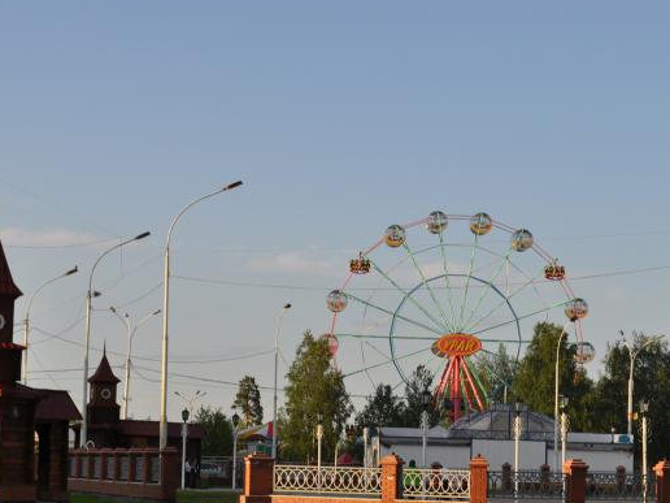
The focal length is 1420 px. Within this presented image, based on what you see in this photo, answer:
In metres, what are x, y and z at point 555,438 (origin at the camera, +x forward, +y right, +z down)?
(69.76, 10.82, 9.19)

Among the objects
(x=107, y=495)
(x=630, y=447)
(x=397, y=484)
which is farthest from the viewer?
(x=630, y=447)

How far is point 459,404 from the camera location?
79231 millimetres

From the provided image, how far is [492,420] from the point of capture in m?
74.5

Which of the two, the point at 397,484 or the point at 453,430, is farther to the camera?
the point at 453,430

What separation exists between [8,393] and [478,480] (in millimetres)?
14252

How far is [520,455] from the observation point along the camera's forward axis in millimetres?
68574

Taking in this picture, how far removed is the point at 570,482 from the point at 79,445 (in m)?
40.0

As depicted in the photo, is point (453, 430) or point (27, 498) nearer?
point (27, 498)

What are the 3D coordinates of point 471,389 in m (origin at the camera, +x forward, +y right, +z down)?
(79.67, 7.68, 7.72)

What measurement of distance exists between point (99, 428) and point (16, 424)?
3284 centimetres

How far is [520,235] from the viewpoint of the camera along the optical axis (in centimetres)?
7763

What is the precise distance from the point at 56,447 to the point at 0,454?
8451 millimetres

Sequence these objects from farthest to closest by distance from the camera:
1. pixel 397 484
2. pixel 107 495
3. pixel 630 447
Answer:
pixel 630 447, pixel 107 495, pixel 397 484

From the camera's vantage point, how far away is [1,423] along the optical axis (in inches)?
1642

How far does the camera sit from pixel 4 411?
41988 millimetres

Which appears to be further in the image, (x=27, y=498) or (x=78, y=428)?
(x=78, y=428)

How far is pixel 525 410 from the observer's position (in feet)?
253

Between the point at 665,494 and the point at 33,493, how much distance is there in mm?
18411

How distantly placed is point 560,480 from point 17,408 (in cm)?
1606

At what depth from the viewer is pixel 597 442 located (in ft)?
235

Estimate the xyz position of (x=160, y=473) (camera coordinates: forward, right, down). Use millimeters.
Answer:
(48583, -5967, 7588)

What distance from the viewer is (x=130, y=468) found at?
54.2 meters
